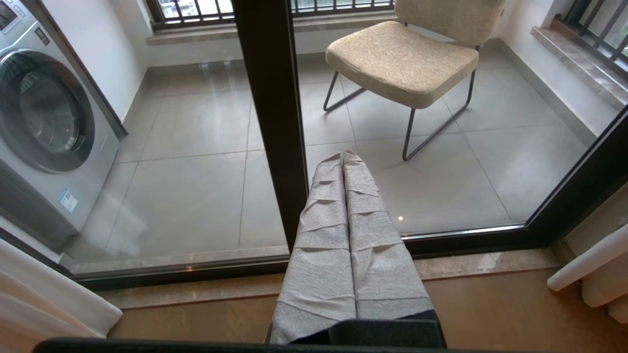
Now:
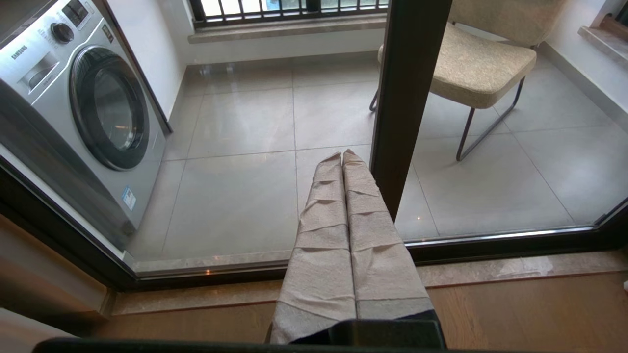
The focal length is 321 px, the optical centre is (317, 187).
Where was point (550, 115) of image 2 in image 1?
[502, 114]
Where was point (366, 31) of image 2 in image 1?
[324, 32]
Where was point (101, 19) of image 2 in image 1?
[34, 22]
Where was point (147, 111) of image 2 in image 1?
[93, 113]
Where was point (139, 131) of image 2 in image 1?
[81, 134]
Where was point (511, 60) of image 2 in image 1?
[452, 60]
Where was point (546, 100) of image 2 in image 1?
[501, 99]
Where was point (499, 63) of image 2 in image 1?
[440, 64]
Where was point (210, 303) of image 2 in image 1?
[146, 303]
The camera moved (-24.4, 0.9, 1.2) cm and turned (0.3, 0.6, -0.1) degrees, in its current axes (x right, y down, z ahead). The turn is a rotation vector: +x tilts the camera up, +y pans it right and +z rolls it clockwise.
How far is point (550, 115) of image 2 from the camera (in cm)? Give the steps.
Match in image 1: (502, 114)
Lens distortion: small
With the camera's turn undone = (502, 114) rotated by (-0.3, -0.6, 0.1) degrees = (497, 117)
Disparity in x = 497 - 550 = -53 px
Pixels from centre = 497 - 317 = 180 px
Depth = (focal length × move right - pixels from centre × move ahead) / disparity = (321 × (-24.4) - 180 × 1.2) / (-53) = (-7832.4 - 216) / (-53) = -8048.4 / (-53) = 151.9 cm
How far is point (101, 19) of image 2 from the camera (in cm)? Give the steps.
Match in image 1: (34, 22)
Lens distortion: small
With the camera's turn undone = (34, 22) rotated by (-0.3, -0.6, 0.1) degrees = (29, 22)
Disparity in x = 29 - 101 = -72 px
Pixels from centre = 29 - 317 = -288 px
Depth = (focal length × move right - pixels from centre × move ahead) / disparity = (321 × (-24.4) - (-288) × 1.2) / (-72) = (-7832.4 - (-345.6)) / (-72) = -7486.8 / (-72) = 104.0 cm
